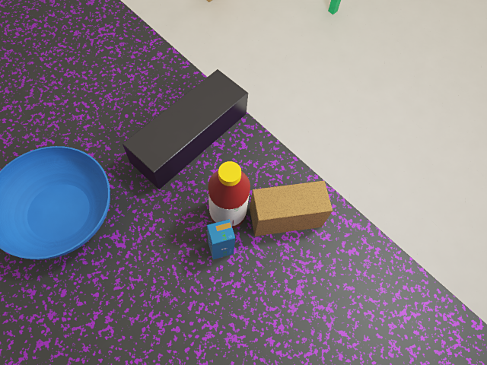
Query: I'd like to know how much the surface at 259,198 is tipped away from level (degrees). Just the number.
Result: 0
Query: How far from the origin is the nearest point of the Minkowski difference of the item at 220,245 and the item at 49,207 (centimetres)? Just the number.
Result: 15
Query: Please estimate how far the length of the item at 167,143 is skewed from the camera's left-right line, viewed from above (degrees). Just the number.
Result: 47
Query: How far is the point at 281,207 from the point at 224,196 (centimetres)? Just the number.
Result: 9
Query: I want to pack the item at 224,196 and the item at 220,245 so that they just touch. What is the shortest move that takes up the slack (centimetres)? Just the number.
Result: 1
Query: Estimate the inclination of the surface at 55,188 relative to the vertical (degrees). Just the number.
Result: 88
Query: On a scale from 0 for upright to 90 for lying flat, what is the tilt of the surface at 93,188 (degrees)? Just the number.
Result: 54
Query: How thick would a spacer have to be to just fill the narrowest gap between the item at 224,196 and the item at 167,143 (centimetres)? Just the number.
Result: 8
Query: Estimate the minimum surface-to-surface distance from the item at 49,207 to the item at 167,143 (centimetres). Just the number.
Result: 5
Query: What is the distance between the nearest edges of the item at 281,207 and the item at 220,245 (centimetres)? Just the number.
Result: 4
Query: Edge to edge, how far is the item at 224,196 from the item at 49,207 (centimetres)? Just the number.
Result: 15
